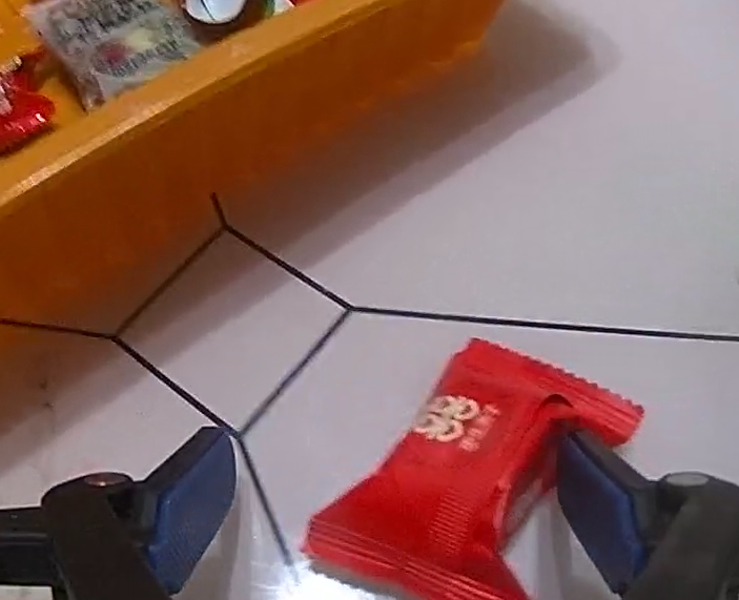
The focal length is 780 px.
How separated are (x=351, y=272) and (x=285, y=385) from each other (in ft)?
0.122

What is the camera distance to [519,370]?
177 millimetres

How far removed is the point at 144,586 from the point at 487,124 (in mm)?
194

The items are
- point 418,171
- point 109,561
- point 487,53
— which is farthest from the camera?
point 487,53

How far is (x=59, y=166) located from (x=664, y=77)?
0.669 feet

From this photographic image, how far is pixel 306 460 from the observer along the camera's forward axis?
183 mm

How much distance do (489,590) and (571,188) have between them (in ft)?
0.412

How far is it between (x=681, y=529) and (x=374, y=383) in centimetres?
11.3

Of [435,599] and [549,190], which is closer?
[435,599]

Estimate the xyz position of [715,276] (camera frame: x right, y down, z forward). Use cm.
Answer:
(9.9, -0.6, 21.0)

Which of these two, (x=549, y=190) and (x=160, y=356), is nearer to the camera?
(x=160, y=356)

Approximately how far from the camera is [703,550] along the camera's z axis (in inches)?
3.18

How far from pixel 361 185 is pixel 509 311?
0.191 ft

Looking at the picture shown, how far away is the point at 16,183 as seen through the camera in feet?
0.458

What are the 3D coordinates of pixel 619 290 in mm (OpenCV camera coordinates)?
(68, -2, 208)

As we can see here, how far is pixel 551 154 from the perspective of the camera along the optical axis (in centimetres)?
23.3

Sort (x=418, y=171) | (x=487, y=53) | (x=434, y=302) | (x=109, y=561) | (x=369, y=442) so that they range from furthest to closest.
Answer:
(x=487, y=53)
(x=418, y=171)
(x=434, y=302)
(x=369, y=442)
(x=109, y=561)

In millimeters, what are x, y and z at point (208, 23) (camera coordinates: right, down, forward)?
(-49, -83, 222)

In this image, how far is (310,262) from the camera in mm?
213

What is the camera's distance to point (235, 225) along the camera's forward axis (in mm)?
220

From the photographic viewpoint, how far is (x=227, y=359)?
7.78 inches

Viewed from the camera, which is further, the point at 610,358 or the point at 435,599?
the point at 610,358

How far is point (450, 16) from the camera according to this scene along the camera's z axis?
22.1 centimetres
